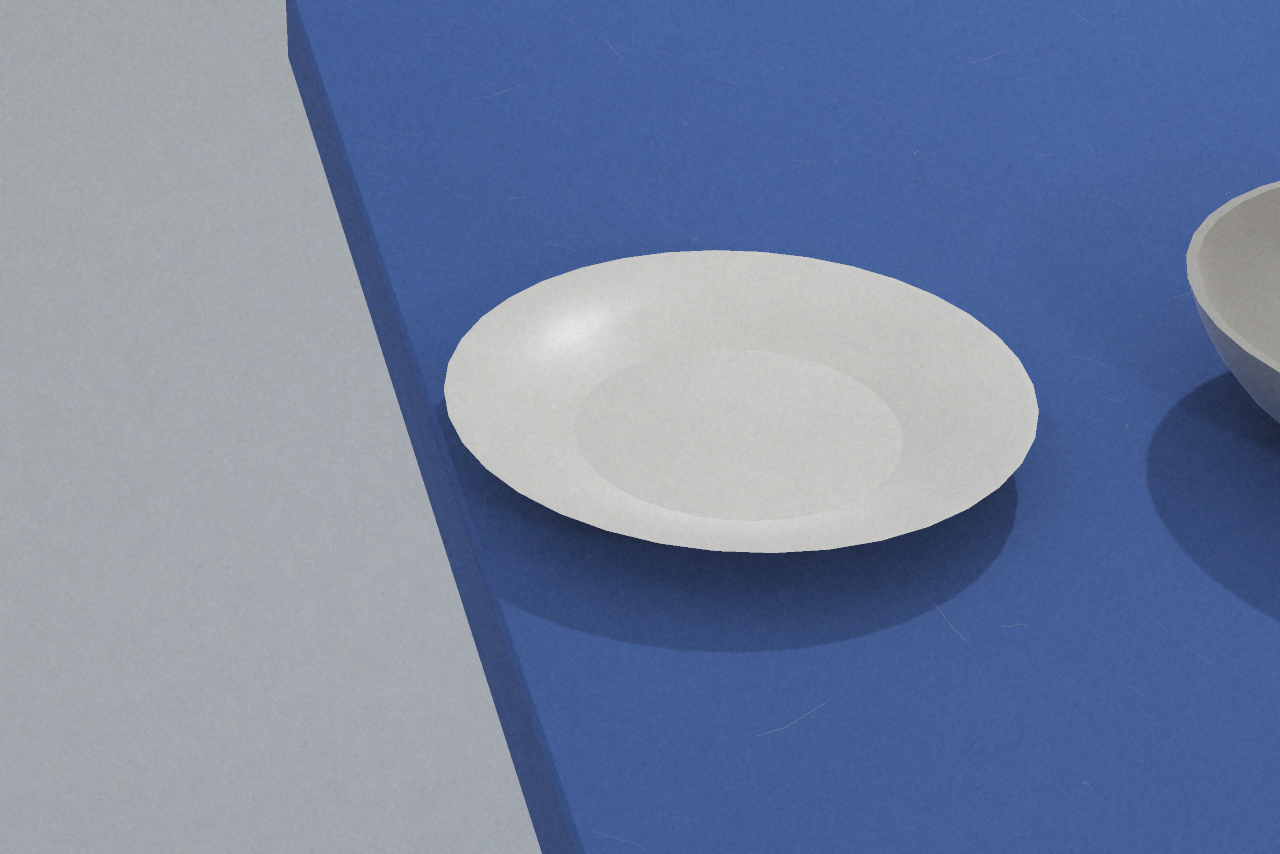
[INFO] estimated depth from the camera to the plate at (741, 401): 0.70 meters
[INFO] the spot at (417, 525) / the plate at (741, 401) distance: 1.11 meters
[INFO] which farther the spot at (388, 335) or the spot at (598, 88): the spot at (598, 88)
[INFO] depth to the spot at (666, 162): 0.83 meters
